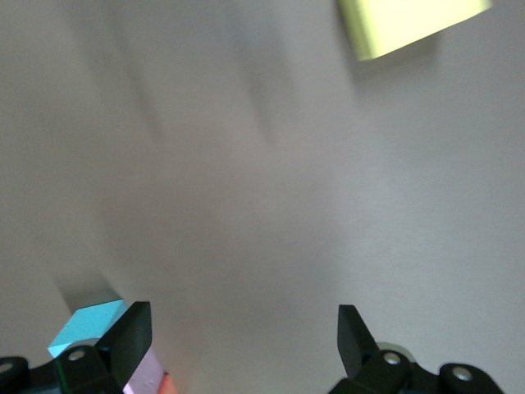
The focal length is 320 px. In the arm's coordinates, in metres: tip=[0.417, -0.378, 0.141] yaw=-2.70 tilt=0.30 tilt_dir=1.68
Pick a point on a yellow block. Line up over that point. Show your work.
Yellow block: at (381, 26)
Where the gripper would land: (269, 208)
Gap right in the image ≈ 0.075 m
Gap up in the image ≈ 0.145 m
Image right, in the arm's axes = (cos(yaw), sin(yaw)) = (cos(-2.70), sin(-2.70)) = (-0.904, -0.427)
Image up, in the arm's axes = (-sin(yaw), cos(yaw)) = (0.427, -0.904)
Move = gap right × image right + gap up × image up = 0.075 × (-0.904, -0.427) + 0.145 × (0.427, -0.904) = (-0.006, -0.163) m
Goal = tip + move = (0.417, -0.378) + (-0.006, -0.163) = (0.411, -0.541) m
Distance to move = √((-0.006)² + (-0.163)²) = 0.163 m
Lined up to begin with (within 0.02 m)? 0.163 ≥ 0.02, so no
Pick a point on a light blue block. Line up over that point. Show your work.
Light blue block: at (90, 322)
Where the gripper would land: (269, 208)
Gap right in the image ≈ -0.197 m
Gap up in the image ≈ -0.126 m
Image right, in the arm's axes = (cos(yaw), sin(yaw)) = (cos(-2.70), sin(-2.70)) = (-0.904, -0.427)
Image up, in the arm's axes = (-sin(yaw), cos(yaw)) = (0.427, -0.904)
Move = gap right × image right + gap up × image up = -0.197 × (-0.904, -0.427) + (-0.126) × (0.427, -0.904) = (0.124, 0.198) m
Goal = tip + move = (0.417, -0.378) + (0.124, 0.198) = (0.541, -0.180) m
Distance to move = √(0.124² + 0.198²) = 0.234 m
Lined up to begin with (within 0.02 m)? 0.234 ≥ 0.02, so no
